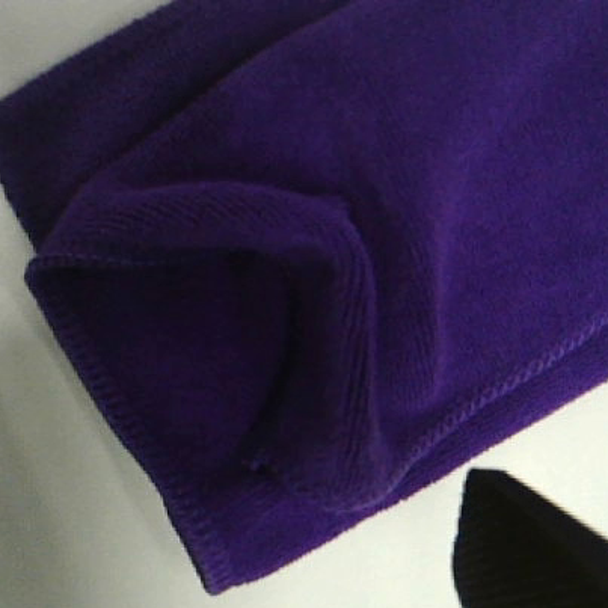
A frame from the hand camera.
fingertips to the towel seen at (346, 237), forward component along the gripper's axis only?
Depth-wise, along the approach, the towel seen at (346, 237) lies in front of the fingers by 6.6 centimeters.
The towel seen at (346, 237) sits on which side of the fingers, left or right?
Compared with the jaws, the towel seen at (346, 237) is off to the right.
